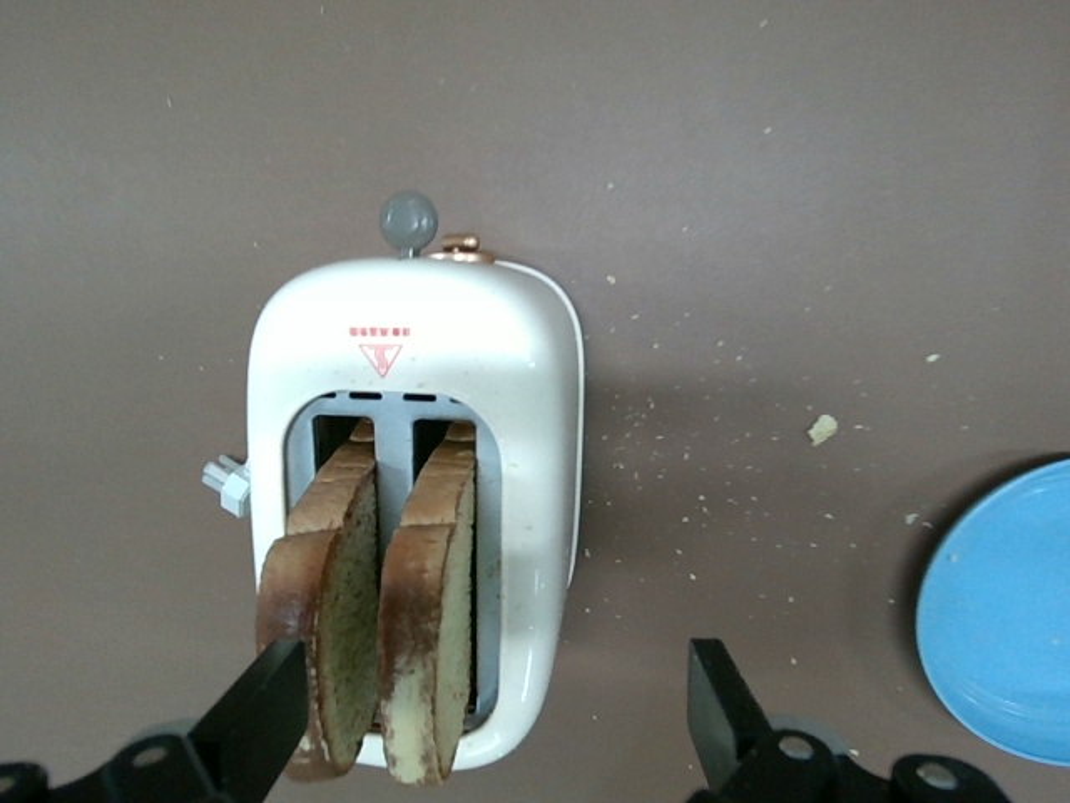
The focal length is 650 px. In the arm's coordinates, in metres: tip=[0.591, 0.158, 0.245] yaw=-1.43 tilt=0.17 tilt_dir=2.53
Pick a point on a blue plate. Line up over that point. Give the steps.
Blue plate: at (993, 606)
Where the gripper would land: (540, 517)
Error right in the picture ≈ 0.263 m
Error up in the picture ≈ -0.115 m
Picture right, in the arm's axes = (cos(yaw), sin(yaw)) = (cos(-1.43), sin(-1.43)) = (0.140, -0.990)
Picture up, in the arm's axes = (-sin(yaw), cos(yaw)) = (0.990, 0.140)
Move = error right * picture right + error up * picture up = 0.263 * (0.140, -0.990) + (-0.115) * (0.990, 0.140) = (-0.077, -0.276) m
Goal = tip + move = (0.591, 0.158) + (-0.077, -0.276) = (0.514, -0.118) m
Length of the move = sqrt((-0.077)^2 + (-0.276)^2) = 0.287 m
Lined up to begin with (within 0.02 m)? 0.287 >= 0.02, so no
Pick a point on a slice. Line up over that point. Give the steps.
Slice: at (318, 598)
Where the gripper would land: (540, 517)
Error right in the picture ≈ -0.062 m
Error up in the picture ≈ -0.003 m
Picture right, in the arm's axes = (cos(yaw), sin(yaw)) = (cos(-1.43), sin(-1.43)) = (0.140, -0.990)
Picture up, in the arm's axes = (-sin(yaw), cos(yaw)) = (0.990, 0.140)
Move = error right * picture right + error up * picture up = -0.062 * (0.140, -0.990) + (-0.003) * (0.990, 0.140) = (-0.012, 0.061) m
Goal = tip + move = (0.591, 0.158) + (-0.012, 0.061) = (0.579, 0.219) m
Length of the move = sqrt((-0.012)^2 + 0.061^2) = 0.062 m
Lined up to begin with (within 0.02 m)? 0.062 >= 0.02, so no
